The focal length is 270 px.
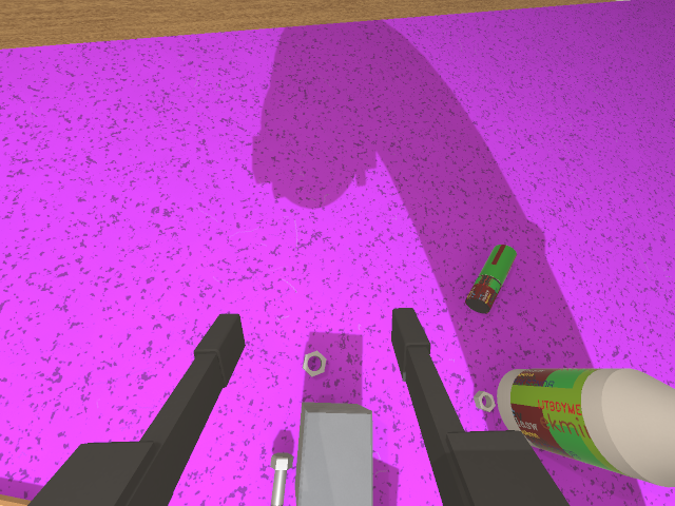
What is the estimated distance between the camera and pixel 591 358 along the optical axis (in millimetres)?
255

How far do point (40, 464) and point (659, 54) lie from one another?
1027mm

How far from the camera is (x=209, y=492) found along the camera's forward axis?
0.173 m

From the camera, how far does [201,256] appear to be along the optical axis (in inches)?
9.04

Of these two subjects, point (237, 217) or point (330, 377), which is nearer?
point (330, 377)

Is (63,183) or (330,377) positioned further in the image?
(63,183)

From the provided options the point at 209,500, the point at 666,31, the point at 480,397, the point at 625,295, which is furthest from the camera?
the point at 666,31

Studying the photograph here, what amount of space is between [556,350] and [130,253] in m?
0.380

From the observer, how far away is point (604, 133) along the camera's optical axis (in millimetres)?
400

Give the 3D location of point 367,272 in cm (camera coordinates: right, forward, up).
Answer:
(2.7, 25.0, -1.8)

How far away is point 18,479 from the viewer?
16.1 cm

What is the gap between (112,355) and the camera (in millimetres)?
192

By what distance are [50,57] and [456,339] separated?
0.487 metres

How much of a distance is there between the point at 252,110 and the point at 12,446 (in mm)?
322

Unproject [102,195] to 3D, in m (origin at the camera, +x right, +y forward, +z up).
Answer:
(-0.201, 0.235, 0.049)

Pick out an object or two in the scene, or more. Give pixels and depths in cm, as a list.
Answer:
- block [334,455]: 15.6 cm
- bottle [595,417]: 15.4 cm
- battery [490,278]: 24.7 cm
- nut [322,364]: 20.6 cm
- bolt [280,475]: 17.4 cm

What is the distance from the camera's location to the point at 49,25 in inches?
57.74

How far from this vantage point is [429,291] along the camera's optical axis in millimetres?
254
